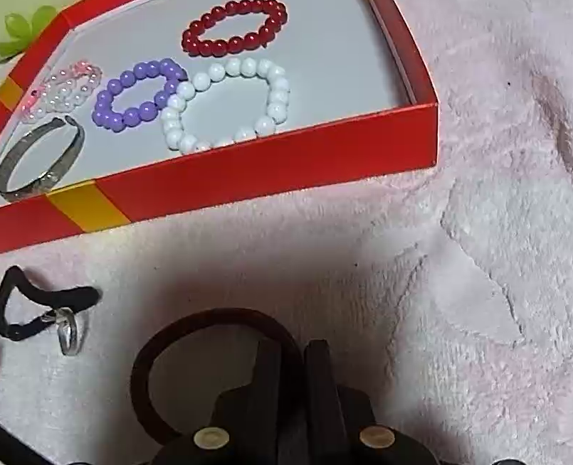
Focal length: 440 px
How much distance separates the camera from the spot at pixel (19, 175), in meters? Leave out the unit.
0.22

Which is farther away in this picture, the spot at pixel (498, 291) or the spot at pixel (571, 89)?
spot at pixel (571, 89)

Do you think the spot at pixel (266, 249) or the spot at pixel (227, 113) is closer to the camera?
spot at pixel (266, 249)

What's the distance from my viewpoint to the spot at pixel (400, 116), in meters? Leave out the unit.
0.13

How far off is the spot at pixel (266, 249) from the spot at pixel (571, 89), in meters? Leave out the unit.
0.16

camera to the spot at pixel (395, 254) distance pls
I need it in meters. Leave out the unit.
0.14

